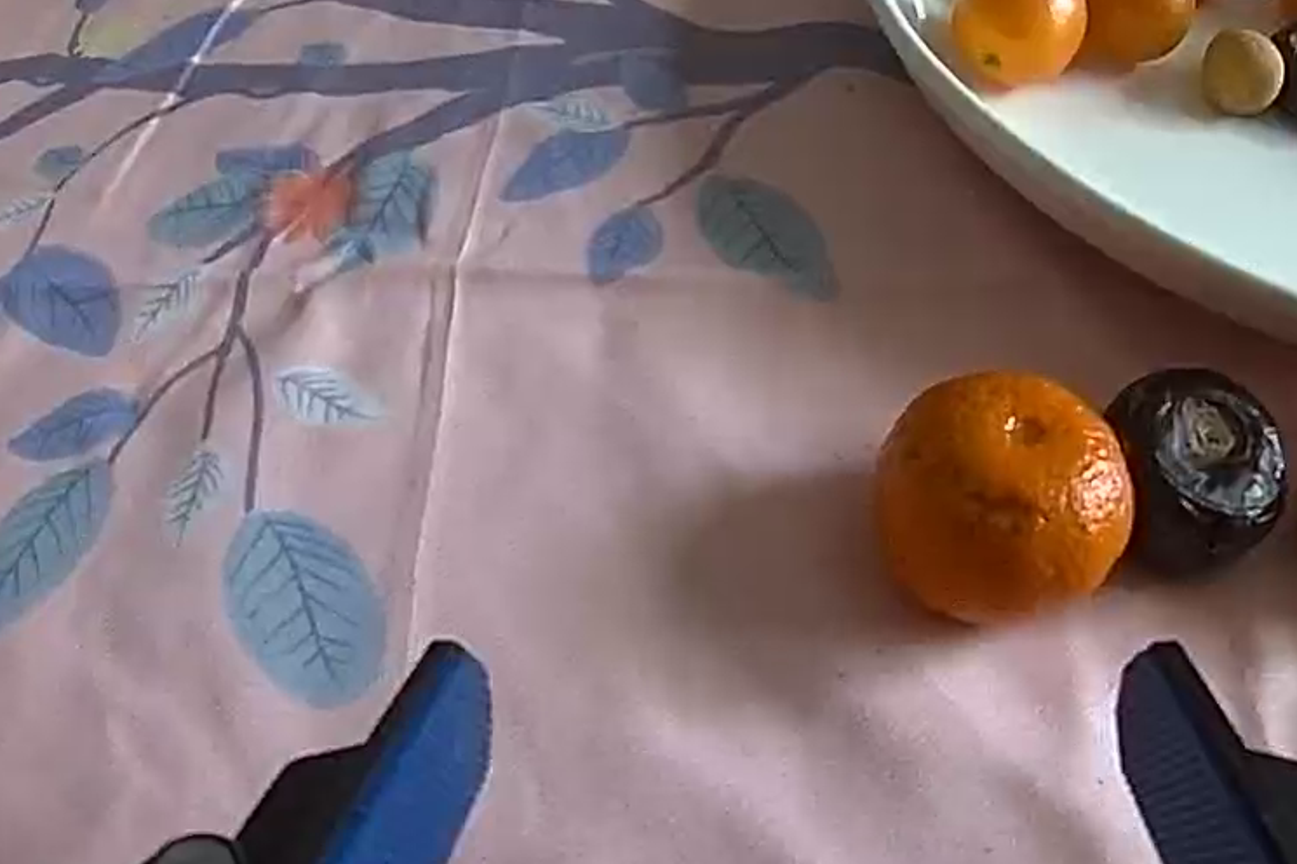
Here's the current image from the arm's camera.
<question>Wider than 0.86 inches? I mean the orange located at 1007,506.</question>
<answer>Yes.</answer>
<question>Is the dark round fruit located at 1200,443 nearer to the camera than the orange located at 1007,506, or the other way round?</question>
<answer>orange</answer>
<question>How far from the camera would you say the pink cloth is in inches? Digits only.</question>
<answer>9.2</answer>
